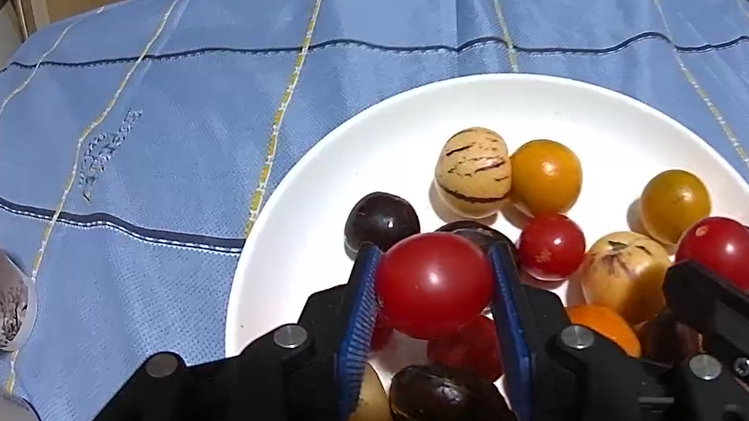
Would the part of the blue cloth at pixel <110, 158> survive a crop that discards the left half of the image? No.
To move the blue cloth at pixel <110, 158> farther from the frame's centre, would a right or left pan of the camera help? Right.
